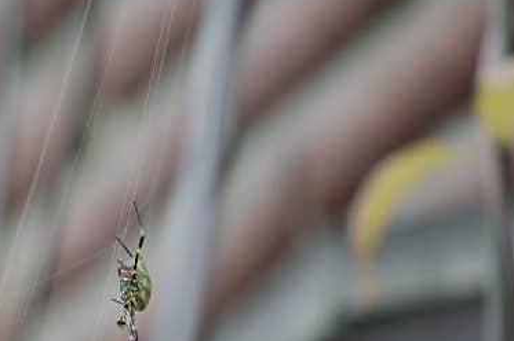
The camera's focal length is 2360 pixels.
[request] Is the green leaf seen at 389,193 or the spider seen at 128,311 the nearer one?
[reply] The green leaf.
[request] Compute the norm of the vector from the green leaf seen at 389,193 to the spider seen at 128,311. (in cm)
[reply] 14.4 centimetres.
